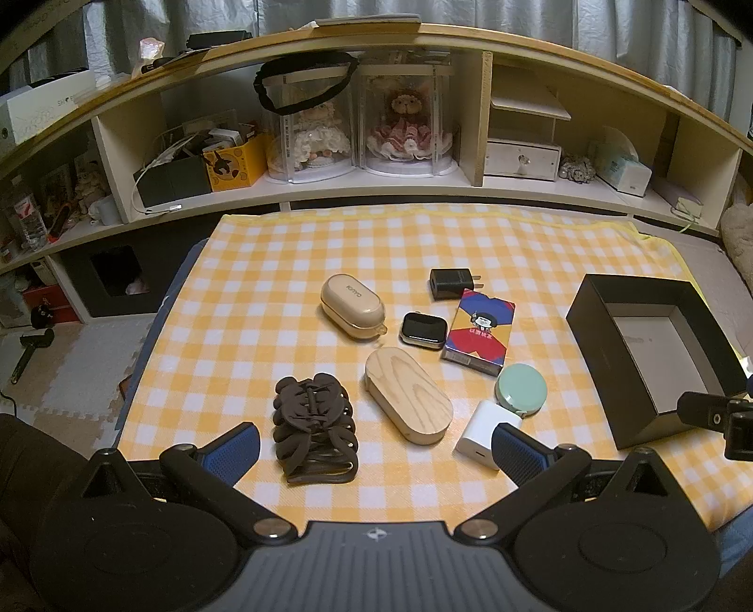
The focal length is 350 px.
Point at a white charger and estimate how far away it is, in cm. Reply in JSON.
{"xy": [474, 443], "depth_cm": 25.1}
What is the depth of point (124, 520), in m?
0.051
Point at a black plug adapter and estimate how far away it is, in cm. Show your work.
Position in the image: (448, 283)
Opposite edges: (456, 268), (456, 298)
Apparent size = 298 - 268 = 30 px
Actual size: about 3.3 cm
Distance from the camera = focal length * actual size / apparent size = 350 * 3.3 / 30 = 38.5 cm
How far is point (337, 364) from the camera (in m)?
0.319
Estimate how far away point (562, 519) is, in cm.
5.7
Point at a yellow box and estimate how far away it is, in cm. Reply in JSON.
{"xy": [231, 168], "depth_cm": 56.5}
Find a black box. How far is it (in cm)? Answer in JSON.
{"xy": [171, 181], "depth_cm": 56.7}
